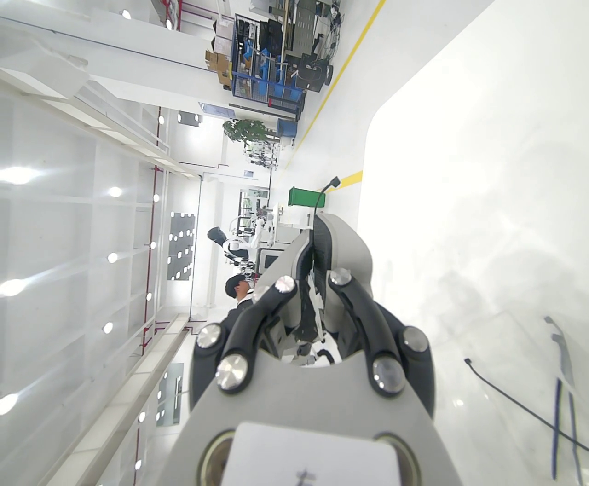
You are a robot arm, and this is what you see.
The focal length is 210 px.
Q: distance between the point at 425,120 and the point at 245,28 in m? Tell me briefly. 5.23 m or so.
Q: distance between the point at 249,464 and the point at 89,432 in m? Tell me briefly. 7.37 m or so.
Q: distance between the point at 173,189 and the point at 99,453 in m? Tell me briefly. 6.23 m or so.
